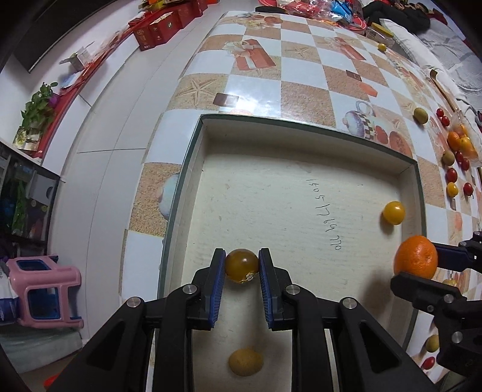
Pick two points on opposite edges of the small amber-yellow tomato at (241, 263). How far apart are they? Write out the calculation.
Actual size ≈ 2.3 cm
Edge pixels: (241, 248), (241, 283)
Size in the image = 283 − 248 = 35 px
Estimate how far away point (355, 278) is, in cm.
12.8
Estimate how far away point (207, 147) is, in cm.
15.9
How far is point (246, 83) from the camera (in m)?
0.187
